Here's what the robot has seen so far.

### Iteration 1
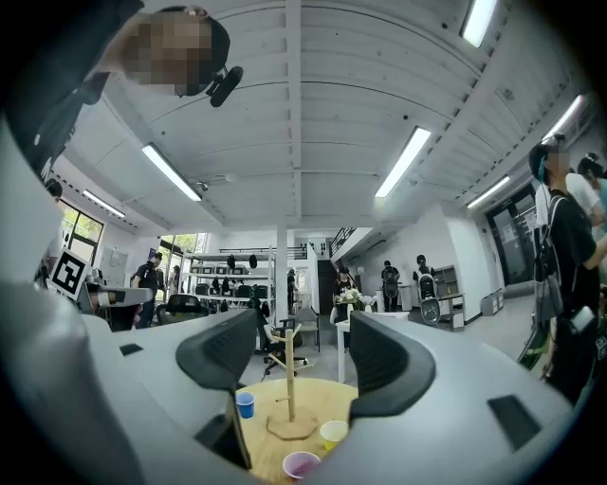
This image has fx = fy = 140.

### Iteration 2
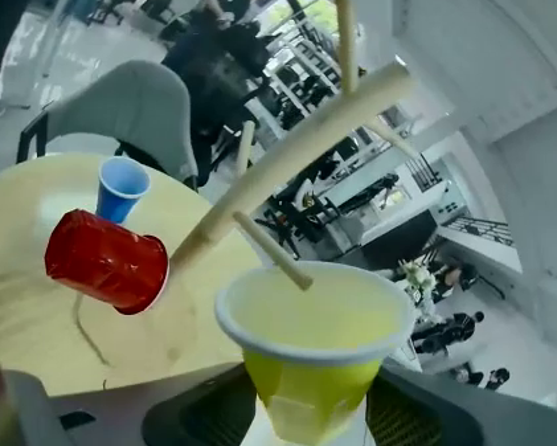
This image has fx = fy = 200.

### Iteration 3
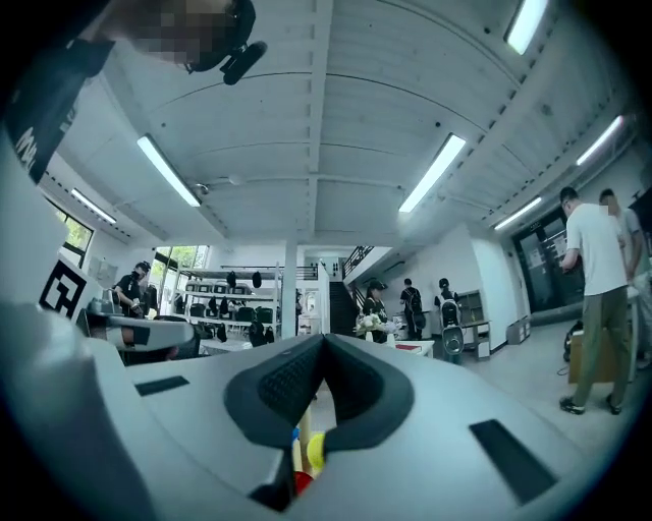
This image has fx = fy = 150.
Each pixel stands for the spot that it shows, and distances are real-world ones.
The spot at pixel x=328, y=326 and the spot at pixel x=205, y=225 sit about 4.26 m from each other.
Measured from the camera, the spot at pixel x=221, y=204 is 2.36 m away.
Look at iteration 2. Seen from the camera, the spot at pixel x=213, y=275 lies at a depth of 0.37 m.
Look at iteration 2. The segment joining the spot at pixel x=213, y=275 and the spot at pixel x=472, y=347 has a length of 4.45 m.
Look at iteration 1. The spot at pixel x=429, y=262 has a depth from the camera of 2.88 m.
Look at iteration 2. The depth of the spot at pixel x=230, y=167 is 2.45 m.
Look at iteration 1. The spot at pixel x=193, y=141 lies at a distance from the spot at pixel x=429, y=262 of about 5.20 m.
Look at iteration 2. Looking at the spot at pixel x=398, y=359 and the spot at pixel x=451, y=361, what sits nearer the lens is the spot at pixel x=398, y=359.
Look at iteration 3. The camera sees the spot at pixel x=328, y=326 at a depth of 4.48 m.
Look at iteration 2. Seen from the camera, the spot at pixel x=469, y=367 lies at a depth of 1.51 m.
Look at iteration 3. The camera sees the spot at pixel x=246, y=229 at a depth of 3.18 m.
